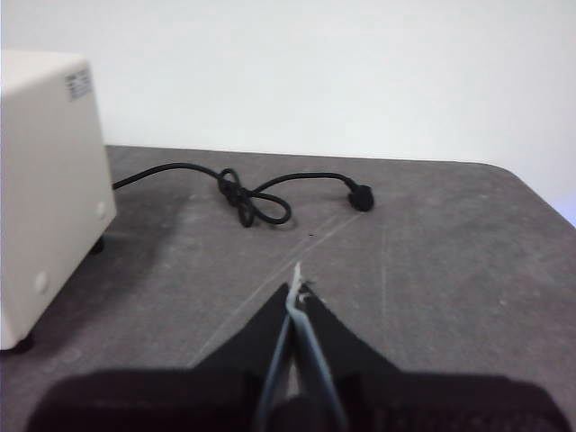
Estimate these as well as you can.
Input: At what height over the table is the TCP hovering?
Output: 180 millimetres
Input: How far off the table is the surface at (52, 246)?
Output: 72 millimetres
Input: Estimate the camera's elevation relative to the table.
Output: 268 millimetres
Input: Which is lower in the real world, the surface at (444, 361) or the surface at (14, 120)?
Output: the surface at (444, 361)
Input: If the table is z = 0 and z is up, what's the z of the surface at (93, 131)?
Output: 136 millimetres
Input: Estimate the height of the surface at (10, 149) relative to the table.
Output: 163 millimetres
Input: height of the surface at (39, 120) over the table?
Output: 171 millimetres
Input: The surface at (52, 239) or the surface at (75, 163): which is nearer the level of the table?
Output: the surface at (52, 239)
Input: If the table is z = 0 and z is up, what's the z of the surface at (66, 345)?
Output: 0 millimetres
